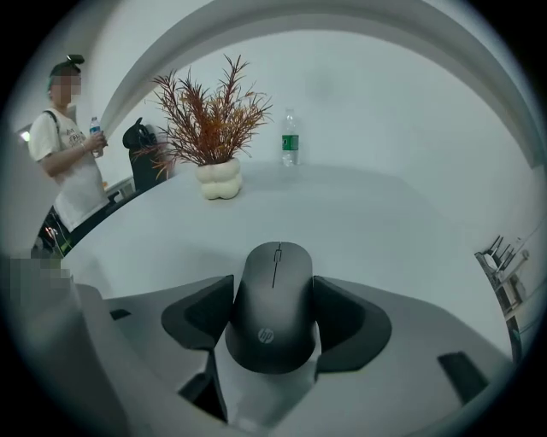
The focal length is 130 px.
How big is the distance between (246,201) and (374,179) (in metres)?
0.425

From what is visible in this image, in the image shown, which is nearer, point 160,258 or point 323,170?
point 160,258

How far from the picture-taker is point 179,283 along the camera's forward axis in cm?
12.1

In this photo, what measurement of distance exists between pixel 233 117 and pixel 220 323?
276mm

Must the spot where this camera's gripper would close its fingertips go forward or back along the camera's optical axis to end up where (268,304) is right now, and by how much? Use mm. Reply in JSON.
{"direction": "back", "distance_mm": 29}

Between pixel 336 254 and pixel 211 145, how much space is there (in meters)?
0.272

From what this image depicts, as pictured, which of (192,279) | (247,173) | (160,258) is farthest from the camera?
(247,173)

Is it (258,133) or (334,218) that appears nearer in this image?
(334,218)

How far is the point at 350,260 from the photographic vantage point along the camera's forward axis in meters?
0.135

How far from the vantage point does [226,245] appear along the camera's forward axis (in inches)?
6.61

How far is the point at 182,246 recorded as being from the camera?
0.547 feet

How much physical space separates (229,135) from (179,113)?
4.42 inches

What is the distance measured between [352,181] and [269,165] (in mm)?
317

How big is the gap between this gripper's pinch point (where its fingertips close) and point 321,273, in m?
0.065

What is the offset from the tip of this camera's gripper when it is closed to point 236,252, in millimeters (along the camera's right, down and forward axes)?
(-39, -8, 51)

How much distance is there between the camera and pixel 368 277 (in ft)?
0.373

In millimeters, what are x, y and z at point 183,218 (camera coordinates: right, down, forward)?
(-176, 4, 226)

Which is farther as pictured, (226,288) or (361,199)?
(361,199)

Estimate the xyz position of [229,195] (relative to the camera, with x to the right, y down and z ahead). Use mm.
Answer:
(-96, -49, 276)

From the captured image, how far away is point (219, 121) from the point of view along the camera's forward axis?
18.3 centimetres

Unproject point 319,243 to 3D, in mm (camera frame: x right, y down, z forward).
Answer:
(61, 35, 162)

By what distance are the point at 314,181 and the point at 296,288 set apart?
0.314 metres

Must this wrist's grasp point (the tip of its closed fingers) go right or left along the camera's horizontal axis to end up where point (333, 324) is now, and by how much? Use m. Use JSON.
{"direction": "right", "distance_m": 0.045}

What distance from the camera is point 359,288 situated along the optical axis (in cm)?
6.0

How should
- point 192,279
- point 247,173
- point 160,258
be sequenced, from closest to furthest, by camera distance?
1. point 192,279
2. point 160,258
3. point 247,173

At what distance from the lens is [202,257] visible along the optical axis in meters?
0.151

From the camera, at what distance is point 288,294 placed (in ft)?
0.272
